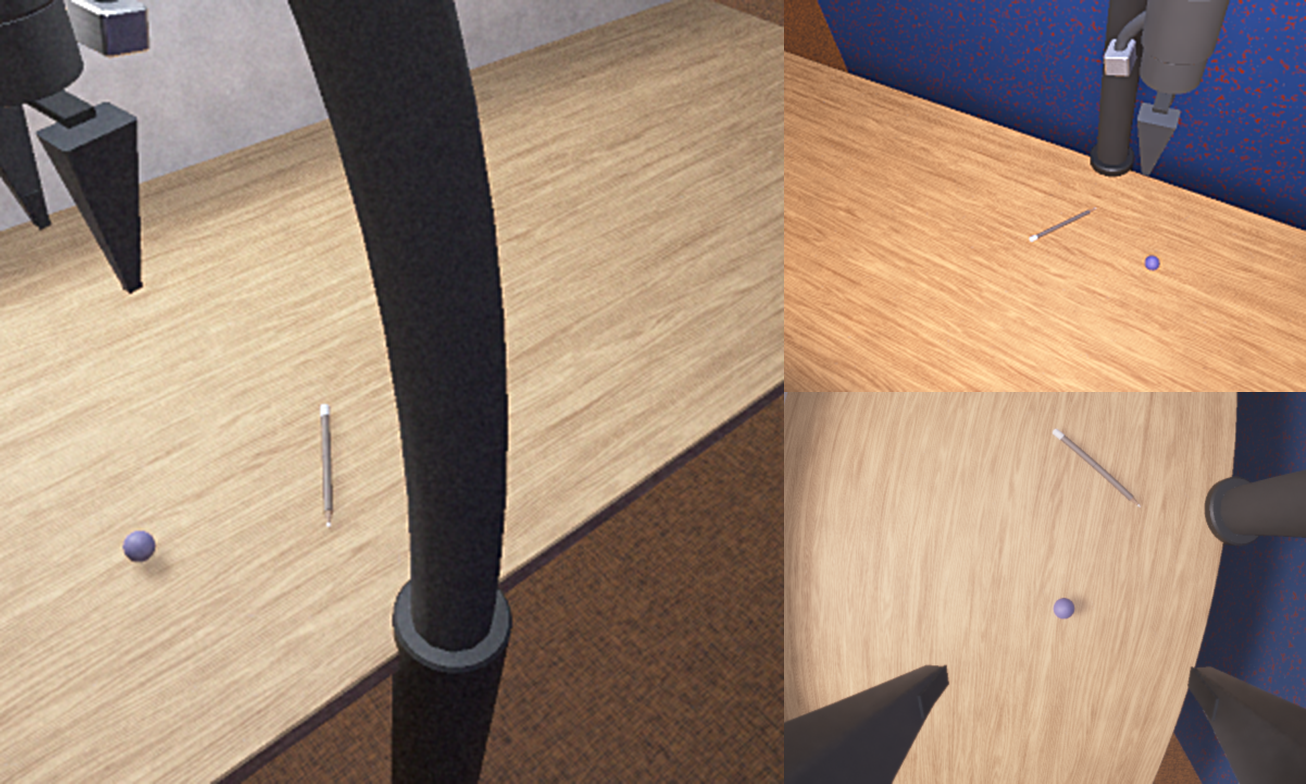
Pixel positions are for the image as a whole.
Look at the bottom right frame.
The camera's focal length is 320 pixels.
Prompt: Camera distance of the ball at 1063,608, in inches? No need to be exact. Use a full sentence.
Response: The camera sees the ball at 1063,608 at a depth of 15 in.

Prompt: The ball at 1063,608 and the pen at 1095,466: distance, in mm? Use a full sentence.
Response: The vector from the ball at 1063,608 to the pen at 1095,466 has a length of 171 mm.

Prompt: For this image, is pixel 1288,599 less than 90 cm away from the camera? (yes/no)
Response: yes

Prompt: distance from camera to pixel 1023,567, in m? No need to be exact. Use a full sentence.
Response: Pixel 1023,567 is at a depth of 0.39 m.

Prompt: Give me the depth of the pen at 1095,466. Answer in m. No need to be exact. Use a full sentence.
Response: In camera coordinates, the pen at 1095,466 has a depth of 0.36 m.

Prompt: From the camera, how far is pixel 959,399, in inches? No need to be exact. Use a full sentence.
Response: Seen from the camera, pixel 959,399 lies at a depth of 14 in.

